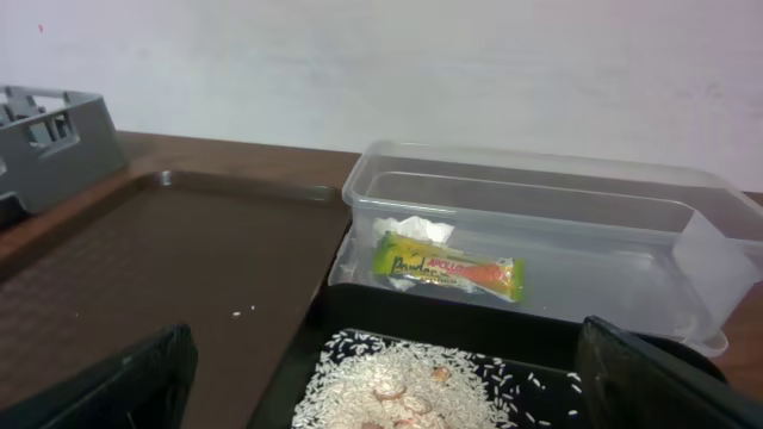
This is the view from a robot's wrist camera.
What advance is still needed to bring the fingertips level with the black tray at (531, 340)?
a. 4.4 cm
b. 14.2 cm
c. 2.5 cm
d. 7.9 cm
b
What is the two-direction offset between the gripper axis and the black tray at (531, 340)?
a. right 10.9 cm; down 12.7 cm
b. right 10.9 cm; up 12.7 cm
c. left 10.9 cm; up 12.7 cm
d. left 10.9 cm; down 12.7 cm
a
